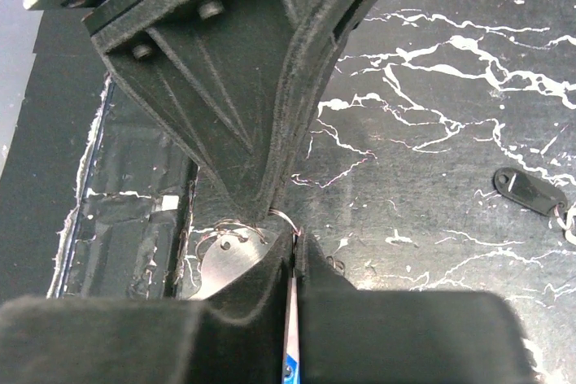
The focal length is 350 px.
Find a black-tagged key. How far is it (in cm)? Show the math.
Pixel: (520, 187)
Endpoints: (494, 175), (567, 208)
Apparent span = √((567 − 494)² + (208 − 175)²) = 80 px
True span ≈ 4.9 cm
Distance from the camera = focal length × true span / apparent span = 350 × 4.9 / 80 = 21.4 cm
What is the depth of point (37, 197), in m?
0.225
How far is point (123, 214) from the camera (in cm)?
22.6
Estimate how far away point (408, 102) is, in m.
0.250
